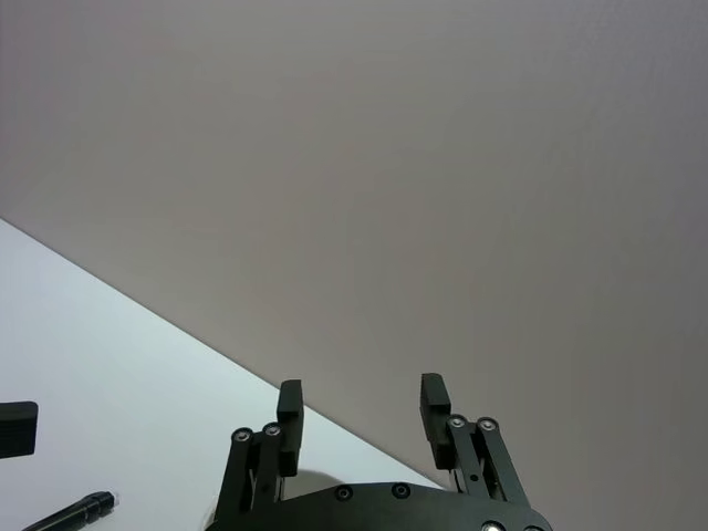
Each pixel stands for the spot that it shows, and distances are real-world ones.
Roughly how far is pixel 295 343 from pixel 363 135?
21.7 cm

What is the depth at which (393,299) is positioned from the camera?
1.290 feet

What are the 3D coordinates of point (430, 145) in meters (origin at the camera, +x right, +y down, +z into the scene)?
(0.066, -0.099, 0.357)

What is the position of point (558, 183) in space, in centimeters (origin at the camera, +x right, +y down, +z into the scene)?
(15.1, -6.1, 31.6)

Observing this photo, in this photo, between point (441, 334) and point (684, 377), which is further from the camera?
point (441, 334)

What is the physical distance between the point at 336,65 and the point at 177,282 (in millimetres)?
304

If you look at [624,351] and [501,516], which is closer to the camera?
[501,516]

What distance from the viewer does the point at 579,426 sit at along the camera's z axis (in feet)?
1.091

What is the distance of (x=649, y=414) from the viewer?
309 millimetres

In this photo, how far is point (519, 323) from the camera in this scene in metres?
0.344

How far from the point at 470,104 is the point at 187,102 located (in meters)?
0.298

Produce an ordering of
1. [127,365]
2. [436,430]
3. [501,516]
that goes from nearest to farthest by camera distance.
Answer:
[501,516] → [436,430] → [127,365]

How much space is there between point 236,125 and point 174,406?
10.98 inches

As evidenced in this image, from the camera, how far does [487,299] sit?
0.353 metres

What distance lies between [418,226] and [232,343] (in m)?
0.255

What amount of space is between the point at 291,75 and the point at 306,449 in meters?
0.345

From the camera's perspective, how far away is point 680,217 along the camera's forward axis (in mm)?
284

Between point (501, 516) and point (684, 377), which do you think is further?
point (684, 377)

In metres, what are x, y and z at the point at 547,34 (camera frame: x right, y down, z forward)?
(0.138, -0.163, 0.305)

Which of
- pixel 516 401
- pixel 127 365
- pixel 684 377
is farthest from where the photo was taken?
pixel 127 365

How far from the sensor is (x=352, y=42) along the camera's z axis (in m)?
0.373

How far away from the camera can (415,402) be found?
1.299 ft

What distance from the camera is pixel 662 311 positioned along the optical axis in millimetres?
297
